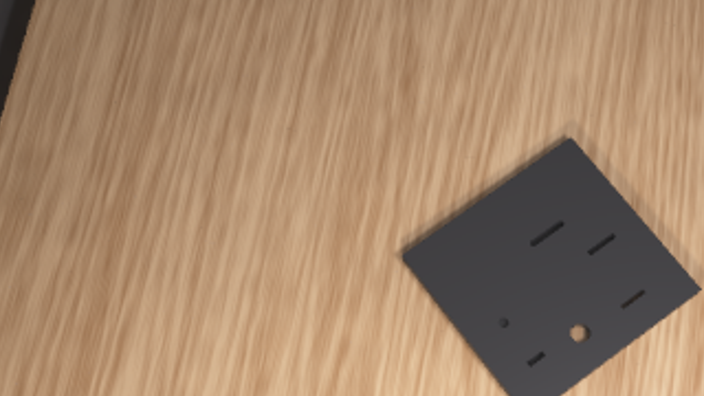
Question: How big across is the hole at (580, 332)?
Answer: about 1.6 cm

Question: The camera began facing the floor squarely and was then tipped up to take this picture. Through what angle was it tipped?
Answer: about 21 degrees

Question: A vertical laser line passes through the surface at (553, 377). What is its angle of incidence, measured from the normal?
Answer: about 0 degrees

